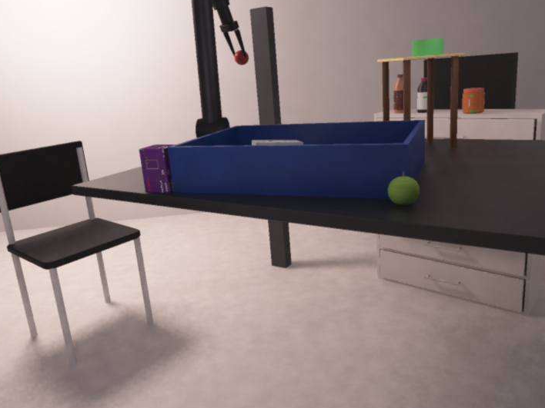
Check which of the spot at (x=332, y=133) and the spot at (x=167, y=164) is farther from the camera. spot at (x=332, y=133)
Between the box at (x=156, y=168) and the spot at (x=266, y=129), which is nearer the lens? box at (x=156, y=168)
Find the depth of the spot at (x=267, y=108). Use m. Number only. 2.46
Do you think the spot at (x=509, y=333) or the spot at (x=119, y=178) is closer to the camera? spot at (x=119, y=178)
How long would a straight line from the box at (x=156, y=168) to the spot at (x=269, y=110) be? Use m. Number only. 1.32
